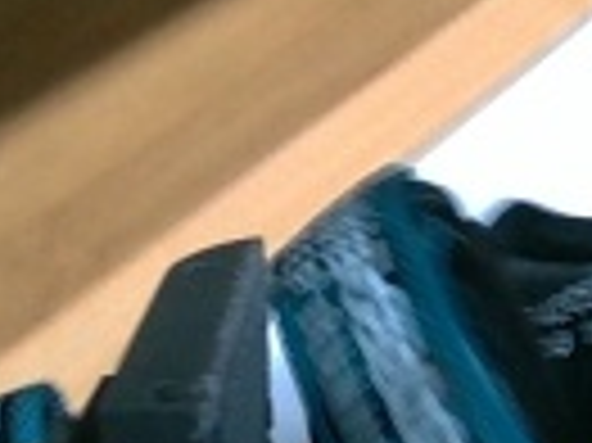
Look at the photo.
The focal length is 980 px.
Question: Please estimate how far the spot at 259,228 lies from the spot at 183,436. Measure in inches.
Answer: 5.2 inches

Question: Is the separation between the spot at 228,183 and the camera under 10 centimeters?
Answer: No

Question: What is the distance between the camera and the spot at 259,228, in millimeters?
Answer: 204 millimeters

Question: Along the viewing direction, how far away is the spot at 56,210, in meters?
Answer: 0.214 meters

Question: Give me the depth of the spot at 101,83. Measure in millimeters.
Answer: 239 millimeters

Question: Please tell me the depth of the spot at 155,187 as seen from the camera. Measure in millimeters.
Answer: 217 millimeters

